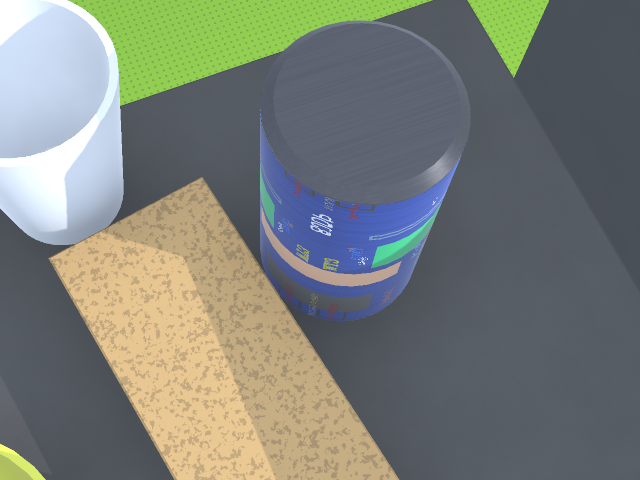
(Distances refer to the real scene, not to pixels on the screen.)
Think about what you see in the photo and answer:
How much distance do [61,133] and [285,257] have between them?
12.4 cm

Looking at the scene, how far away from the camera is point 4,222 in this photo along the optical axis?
398 mm

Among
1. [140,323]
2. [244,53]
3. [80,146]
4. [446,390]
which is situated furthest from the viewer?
[244,53]

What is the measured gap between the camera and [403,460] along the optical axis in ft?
1.210

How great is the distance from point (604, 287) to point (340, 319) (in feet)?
0.380

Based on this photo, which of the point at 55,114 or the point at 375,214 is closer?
the point at 375,214

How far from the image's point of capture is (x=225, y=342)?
353 mm

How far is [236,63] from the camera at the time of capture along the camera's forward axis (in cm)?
134.9

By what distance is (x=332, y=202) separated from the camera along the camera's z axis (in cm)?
28.3

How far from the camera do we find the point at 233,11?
4.539 ft

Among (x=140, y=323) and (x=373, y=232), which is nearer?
(x=373, y=232)

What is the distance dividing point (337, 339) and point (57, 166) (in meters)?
0.135

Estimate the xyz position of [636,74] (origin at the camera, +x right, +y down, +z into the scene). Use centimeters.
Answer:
(16.1, -8.4, 47.9)

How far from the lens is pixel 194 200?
0.375 m

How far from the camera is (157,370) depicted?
1.139ft

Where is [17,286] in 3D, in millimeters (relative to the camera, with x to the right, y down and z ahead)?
(-125, 19, 387)

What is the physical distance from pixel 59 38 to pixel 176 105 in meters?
0.084
